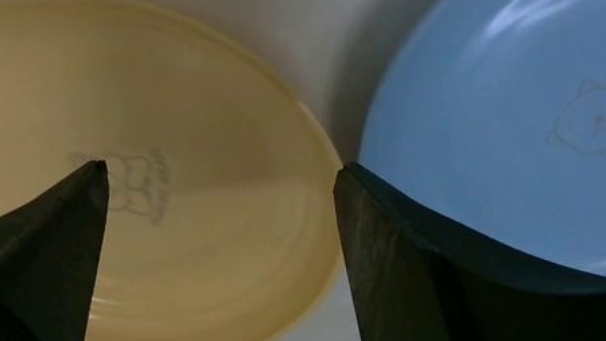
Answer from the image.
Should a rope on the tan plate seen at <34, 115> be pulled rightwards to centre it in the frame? yes
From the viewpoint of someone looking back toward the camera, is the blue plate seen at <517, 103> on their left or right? left
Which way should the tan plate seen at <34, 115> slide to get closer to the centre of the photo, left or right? right
